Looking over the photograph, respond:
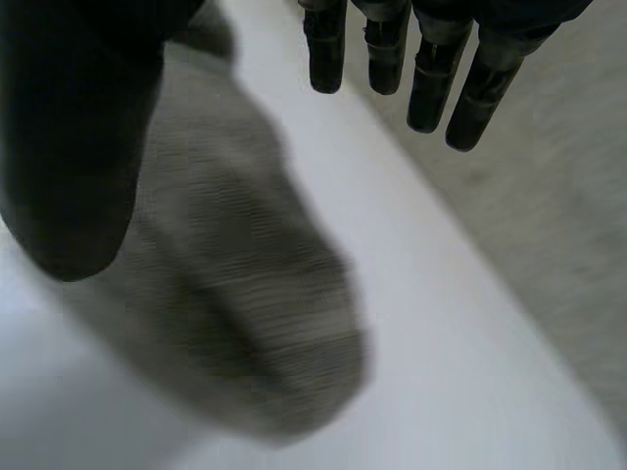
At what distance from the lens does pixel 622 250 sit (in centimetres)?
52.8

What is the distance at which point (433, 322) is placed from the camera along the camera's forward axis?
0.463 metres

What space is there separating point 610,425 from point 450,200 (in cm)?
40.6

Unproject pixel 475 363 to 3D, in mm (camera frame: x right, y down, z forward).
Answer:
(199, 159, 461)

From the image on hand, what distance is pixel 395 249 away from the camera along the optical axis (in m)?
0.508

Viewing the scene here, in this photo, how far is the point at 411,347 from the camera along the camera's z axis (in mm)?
416

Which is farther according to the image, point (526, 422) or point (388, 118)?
point (388, 118)

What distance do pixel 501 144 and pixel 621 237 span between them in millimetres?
209

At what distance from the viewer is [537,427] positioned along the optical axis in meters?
0.462

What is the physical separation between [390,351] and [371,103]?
48.7 centimetres

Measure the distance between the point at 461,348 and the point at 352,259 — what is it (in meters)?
0.173

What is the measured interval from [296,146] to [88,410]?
0.376m

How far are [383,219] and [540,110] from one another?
0.954ft

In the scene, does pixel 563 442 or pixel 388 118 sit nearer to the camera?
pixel 563 442

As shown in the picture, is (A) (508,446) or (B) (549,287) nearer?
(A) (508,446)

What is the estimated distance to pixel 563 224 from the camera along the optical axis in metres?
0.565

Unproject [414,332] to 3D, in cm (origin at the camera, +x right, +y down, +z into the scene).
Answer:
(11.8, 11.3, 43.3)

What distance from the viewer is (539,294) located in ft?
1.955

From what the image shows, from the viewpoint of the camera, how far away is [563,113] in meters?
0.548

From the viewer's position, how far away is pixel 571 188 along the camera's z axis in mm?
554

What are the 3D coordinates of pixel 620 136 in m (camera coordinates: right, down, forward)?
(0.418, -0.128, 0.515)
